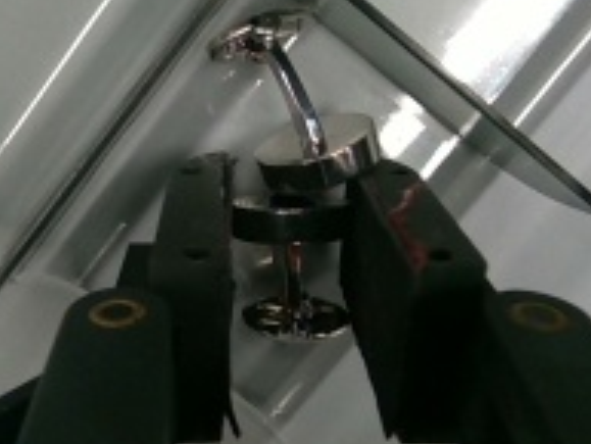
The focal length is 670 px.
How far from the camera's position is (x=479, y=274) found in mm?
75

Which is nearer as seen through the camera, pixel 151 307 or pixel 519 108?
pixel 151 307

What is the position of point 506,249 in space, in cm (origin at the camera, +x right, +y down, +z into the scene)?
(3.6, 0.4, 12.0)

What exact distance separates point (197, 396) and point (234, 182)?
33mm

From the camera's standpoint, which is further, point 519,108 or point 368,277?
point 519,108

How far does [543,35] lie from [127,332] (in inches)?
3.28

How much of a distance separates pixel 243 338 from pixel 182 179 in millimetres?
26

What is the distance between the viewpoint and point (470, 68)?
0.110 metres

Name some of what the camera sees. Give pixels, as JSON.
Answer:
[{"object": "silver cufflinks", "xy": [295, 133]}]

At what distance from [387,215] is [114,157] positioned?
0.046m

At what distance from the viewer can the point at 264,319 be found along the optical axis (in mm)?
95

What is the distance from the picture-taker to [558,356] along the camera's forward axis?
2.67 inches

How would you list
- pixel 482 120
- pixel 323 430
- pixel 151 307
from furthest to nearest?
pixel 323 430
pixel 482 120
pixel 151 307

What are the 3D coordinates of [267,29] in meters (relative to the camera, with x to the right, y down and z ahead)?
(-0.004, -0.029, 0.098)

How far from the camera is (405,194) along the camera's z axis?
0.282ft

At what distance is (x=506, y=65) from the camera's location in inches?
4.37

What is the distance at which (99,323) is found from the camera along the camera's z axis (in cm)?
6.8

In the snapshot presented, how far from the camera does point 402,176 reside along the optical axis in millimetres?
89
